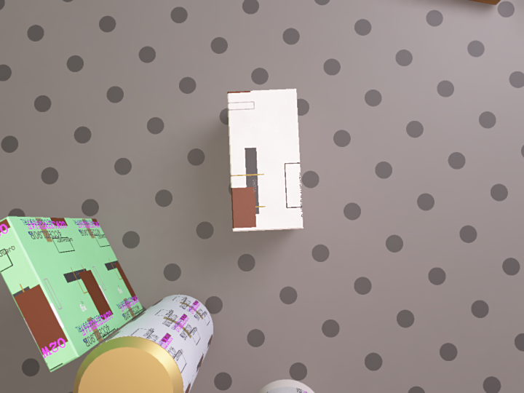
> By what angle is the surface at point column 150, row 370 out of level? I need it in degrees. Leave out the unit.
0
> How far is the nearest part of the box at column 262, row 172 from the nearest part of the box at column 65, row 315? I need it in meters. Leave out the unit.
0.093
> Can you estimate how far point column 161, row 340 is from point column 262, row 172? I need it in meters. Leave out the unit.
0.125
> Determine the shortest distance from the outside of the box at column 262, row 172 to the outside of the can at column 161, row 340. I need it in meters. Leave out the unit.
0.061
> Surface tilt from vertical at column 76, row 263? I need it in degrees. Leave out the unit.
0
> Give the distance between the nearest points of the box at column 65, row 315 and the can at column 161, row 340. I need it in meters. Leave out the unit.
0.005
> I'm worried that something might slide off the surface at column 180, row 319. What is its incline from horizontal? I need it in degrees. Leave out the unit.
90
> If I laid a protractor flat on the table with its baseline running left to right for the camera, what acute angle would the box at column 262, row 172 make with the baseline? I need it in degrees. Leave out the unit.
88
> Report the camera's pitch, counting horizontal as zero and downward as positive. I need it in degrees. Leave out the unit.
86
